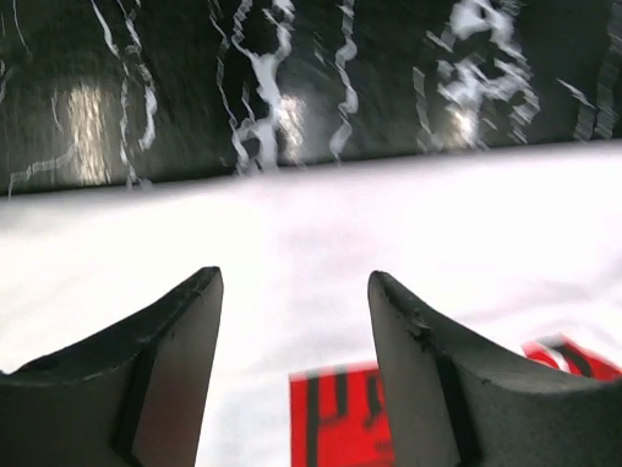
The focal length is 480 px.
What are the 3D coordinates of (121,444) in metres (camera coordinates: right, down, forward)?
(-0.028, 0.031, 0.071)

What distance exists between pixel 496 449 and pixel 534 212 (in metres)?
0.23

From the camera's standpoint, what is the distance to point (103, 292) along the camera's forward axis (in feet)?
0.76

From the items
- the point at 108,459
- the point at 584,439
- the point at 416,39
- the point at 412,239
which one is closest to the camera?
the point at 584,439

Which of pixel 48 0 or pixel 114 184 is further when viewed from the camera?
pixel 114 184

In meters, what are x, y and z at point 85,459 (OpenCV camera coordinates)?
(-0.030, 0.029, 0.062)

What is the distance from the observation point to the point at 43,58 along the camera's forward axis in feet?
0.61

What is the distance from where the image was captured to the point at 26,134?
0.643 ft

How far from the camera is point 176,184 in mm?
218

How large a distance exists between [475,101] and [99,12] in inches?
6.73

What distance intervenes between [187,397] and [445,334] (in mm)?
59

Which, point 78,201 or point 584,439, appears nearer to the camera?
point 584,439

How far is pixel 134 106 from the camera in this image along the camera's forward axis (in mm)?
200

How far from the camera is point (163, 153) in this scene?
0.691ft

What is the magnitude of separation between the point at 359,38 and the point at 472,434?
18.1 cm

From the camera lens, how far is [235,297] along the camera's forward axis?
0.25 m

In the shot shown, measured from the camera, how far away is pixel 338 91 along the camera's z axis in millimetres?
214

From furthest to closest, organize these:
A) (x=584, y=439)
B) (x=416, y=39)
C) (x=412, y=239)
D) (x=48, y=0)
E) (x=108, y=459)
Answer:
(x=412, y=239)
(x=416, y=39)
(x=48, y=0)
(x=108, y=459)
(x=584, y=439)

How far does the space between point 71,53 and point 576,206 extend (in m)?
0.26

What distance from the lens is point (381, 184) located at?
0.780ft

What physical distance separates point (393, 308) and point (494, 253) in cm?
17.3

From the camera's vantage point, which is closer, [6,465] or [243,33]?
[6,465]

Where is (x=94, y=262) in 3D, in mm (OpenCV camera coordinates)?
(-103, 14, 226)
